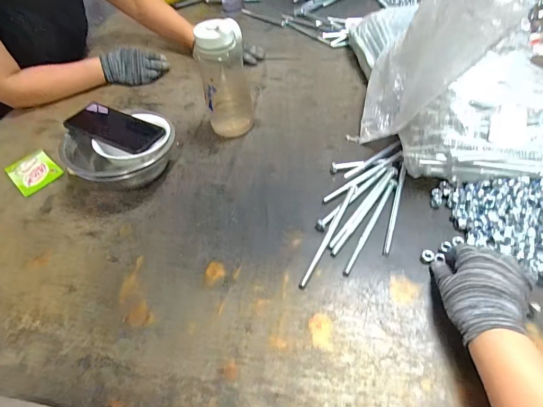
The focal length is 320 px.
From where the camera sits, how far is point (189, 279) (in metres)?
0.472

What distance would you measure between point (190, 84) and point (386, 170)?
525mm

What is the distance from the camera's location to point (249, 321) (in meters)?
0.428

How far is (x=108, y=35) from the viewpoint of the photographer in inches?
39.21

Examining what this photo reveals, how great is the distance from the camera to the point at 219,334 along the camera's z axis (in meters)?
0.419

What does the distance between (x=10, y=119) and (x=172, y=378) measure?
76.5 centimetres

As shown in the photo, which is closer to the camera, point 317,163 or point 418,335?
point 418,335

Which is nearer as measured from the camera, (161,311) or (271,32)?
(161,311)

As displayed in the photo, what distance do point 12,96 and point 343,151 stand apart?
793 mm

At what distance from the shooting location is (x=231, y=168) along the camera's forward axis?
60.9 cm

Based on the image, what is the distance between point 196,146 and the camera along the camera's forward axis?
665mm

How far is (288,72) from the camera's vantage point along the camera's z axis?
2.650ft

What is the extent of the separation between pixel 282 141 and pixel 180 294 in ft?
1.160

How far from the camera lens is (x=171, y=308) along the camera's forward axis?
1.468 ft

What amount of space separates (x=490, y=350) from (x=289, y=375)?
214 mm

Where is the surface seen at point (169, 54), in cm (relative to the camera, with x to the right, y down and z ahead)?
(-28.7, -42.1, 90.7)

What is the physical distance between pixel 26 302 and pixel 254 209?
1.189 ft

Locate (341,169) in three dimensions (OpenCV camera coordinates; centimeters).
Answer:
(12.4, -6.1, 57.5)

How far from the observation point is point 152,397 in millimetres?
380

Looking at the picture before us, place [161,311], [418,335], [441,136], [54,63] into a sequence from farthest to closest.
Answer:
[54,63] → [441,136] → [161,311] → [418,335]

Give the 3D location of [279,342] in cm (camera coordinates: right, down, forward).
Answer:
(1.0, 17.6, 40.6)

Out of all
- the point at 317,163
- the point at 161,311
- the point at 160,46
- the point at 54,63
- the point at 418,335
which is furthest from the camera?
the point at 160,46

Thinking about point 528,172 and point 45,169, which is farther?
point 45,169
